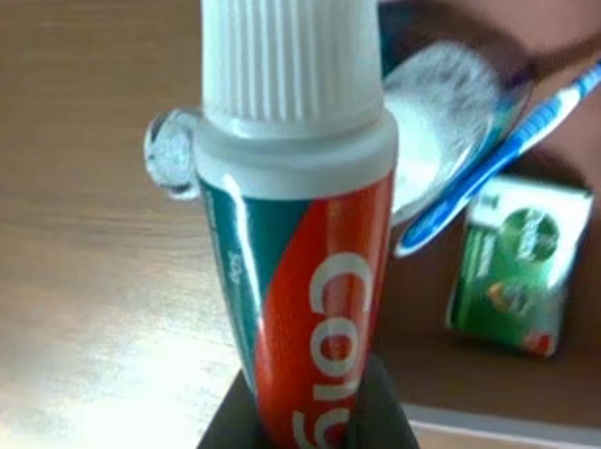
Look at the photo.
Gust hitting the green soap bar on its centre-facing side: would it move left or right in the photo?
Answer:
right
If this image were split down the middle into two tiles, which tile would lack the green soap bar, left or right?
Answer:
left
